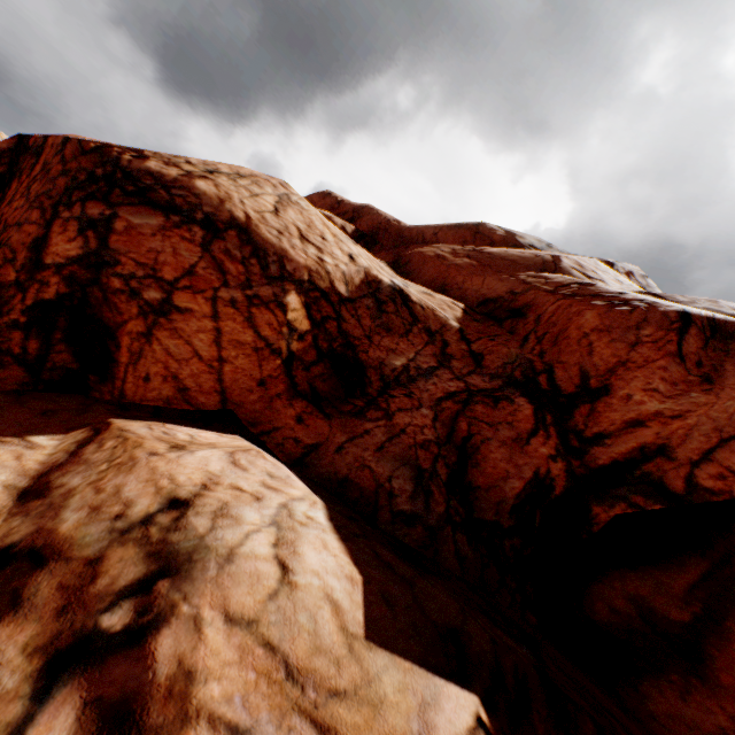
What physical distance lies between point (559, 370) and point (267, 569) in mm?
8139

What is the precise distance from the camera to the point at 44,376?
23.3 feet

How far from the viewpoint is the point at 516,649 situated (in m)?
4.85

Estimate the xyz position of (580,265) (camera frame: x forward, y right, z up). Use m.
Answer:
(14.91, 8.65, 4.12)

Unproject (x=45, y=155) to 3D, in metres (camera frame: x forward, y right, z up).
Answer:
(8.45, -7.40, 4.87)

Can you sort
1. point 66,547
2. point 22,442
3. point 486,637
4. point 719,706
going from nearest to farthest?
point 66,547 → point 486,637 → point 22,442 → point 719,706

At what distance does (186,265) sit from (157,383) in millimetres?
2500

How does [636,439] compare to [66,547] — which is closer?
[66,547]

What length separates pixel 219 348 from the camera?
7715mm

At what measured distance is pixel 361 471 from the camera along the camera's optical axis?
7.96 m

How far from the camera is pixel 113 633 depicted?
3.22 meters

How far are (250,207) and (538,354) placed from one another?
8242 millimetres

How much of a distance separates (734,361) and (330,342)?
30.0ft

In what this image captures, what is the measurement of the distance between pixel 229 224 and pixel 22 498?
6.13 metres

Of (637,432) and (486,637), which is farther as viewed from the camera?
(637,432)

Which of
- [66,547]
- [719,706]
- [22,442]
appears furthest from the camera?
[719,706]

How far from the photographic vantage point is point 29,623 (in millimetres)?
3238

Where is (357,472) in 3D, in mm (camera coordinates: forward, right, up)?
(7934, -211, -2269)

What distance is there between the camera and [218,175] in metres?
9.25

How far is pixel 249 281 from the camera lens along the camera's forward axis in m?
8.02

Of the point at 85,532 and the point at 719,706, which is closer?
the point at 85,532

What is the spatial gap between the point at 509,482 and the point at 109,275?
9660mm

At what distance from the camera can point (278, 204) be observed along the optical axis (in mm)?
9695
